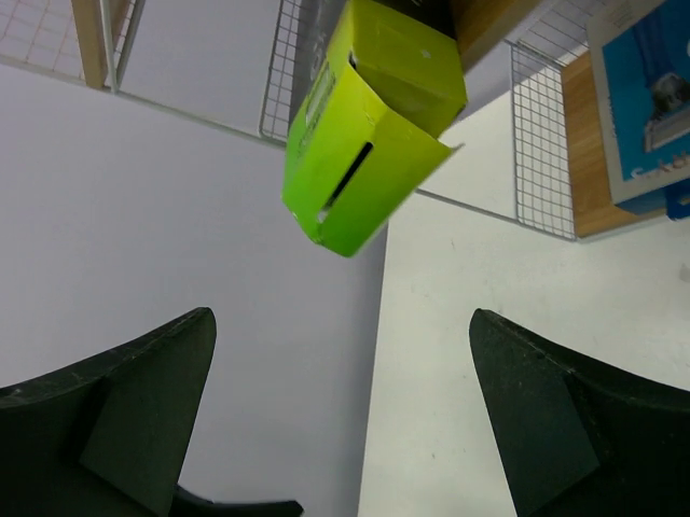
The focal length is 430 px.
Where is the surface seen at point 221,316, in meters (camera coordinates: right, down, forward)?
(-0.195, 0.095, 0.681)

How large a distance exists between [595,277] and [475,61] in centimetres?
27.0

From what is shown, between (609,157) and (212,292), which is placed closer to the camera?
(609,157)

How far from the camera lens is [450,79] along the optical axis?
18.1cm

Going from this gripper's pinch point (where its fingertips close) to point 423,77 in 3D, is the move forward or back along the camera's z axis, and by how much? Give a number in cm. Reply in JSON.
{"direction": "forward", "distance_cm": 2.5}

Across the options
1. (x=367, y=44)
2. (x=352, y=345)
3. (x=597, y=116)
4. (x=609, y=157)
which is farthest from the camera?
(x=352, y=345)

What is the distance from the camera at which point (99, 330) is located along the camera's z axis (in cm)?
60.7

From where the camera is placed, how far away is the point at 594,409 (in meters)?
0.07

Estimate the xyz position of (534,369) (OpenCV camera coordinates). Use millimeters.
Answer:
(44, 26, 96)

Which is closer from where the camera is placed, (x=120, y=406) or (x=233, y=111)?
(x=120, y=406)

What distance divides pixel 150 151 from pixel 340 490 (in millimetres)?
645

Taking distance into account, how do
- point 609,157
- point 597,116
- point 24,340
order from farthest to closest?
1. point 24,340
2. point 597,116
3. point 609,157

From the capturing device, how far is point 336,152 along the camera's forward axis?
188mm

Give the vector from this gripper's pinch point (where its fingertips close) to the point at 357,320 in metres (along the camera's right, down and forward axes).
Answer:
(0.030, 0.097, 0.629)

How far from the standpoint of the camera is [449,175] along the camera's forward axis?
0.63m

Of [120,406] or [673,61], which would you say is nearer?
[120,406]

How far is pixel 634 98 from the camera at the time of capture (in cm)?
32.8

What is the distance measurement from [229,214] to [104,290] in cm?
21.9

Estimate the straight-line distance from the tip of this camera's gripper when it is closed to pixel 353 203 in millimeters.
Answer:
69

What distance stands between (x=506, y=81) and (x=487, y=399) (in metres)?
0.50

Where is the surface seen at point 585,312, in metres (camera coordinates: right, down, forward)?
(0.222, 0.051, 0.384)

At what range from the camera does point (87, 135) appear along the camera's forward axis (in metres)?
0.63

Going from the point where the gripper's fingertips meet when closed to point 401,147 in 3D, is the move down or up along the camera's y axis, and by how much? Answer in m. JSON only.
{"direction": "up", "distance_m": 0.063}

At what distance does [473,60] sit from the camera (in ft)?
0.65

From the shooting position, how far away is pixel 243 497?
0.66m

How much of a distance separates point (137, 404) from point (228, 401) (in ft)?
2.04

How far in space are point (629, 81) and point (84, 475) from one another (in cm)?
41.9
